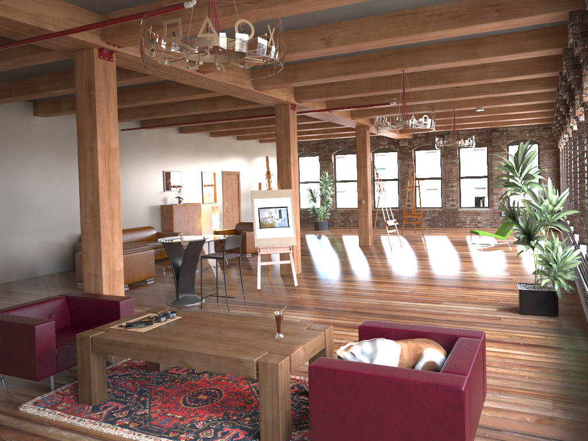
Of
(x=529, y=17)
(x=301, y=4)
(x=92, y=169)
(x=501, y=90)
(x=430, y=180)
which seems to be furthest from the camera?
(x=430, y=180)

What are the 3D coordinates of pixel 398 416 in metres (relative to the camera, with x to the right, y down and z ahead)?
(0.55, 1.16, 2.70)

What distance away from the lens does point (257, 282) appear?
8.08m

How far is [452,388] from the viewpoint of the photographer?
2.57m

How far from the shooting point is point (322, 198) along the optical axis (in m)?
18.0

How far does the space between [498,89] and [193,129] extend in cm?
782

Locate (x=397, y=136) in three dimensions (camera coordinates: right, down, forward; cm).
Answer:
(334, -194, 1646)

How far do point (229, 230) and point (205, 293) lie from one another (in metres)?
4.91

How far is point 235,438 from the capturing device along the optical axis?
3272 mm

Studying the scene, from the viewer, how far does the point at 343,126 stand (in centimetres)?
1329

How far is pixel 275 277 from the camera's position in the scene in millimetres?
9030

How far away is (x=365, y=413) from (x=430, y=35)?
152 inches

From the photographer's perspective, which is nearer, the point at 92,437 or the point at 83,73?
the point at 92,437

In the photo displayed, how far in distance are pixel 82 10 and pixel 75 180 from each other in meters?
6.59

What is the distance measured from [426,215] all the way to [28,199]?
12146 millimetres

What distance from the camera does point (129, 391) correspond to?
13.4ft

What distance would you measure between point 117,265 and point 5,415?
1.86 m

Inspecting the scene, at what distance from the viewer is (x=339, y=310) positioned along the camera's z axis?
6543 millimetres

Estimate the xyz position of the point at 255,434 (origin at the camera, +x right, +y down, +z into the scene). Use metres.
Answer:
(-0.25, 1.55, 3.32)

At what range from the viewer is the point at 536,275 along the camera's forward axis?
6.15 metres

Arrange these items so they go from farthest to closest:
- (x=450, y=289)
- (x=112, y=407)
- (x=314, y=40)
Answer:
(x=450, y=289)
(x=314, y=40)
(x=112, y=407)

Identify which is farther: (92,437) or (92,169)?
(92,169)
